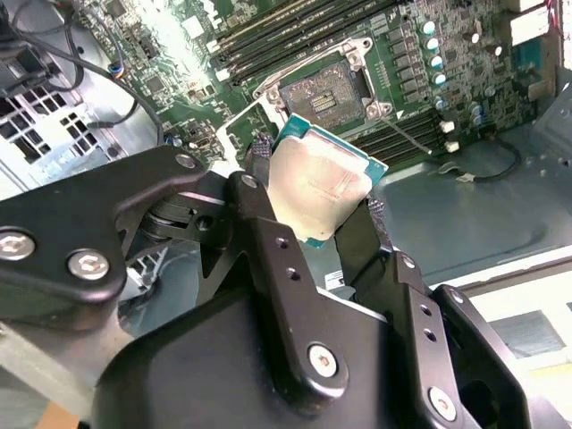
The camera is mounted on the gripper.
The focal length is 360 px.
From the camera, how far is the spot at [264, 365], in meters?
Around 0.06 meters.
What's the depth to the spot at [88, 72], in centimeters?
Around 30 centimeters.
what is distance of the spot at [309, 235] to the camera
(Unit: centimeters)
Around 16 centimeters.
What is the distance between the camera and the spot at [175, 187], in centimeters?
Around 9 centimeters.
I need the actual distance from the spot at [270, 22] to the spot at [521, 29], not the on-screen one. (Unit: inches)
Around 7 inches.
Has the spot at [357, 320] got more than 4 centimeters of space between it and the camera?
Yes.
